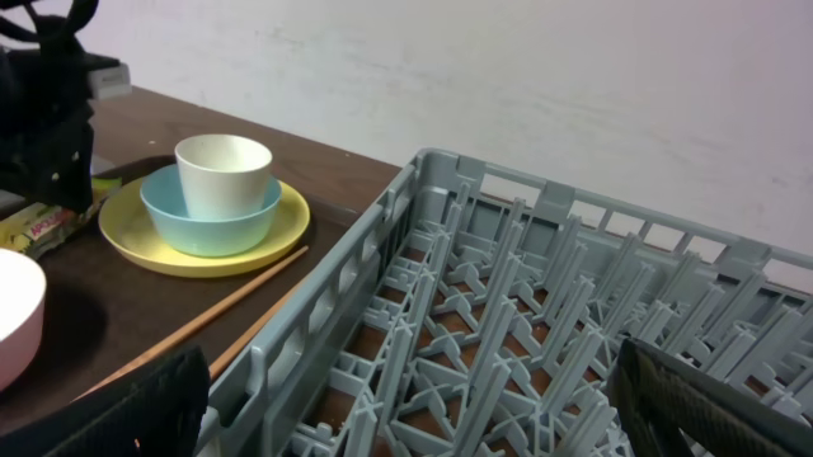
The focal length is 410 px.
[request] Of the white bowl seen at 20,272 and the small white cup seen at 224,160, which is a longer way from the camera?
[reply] The small white cup
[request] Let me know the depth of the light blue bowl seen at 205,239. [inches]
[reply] 13.6 in
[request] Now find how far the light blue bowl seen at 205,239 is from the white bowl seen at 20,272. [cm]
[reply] 11.6 cm
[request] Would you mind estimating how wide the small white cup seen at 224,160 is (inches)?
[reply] 2.7 in
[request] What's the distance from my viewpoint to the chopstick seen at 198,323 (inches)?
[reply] 11.7 in
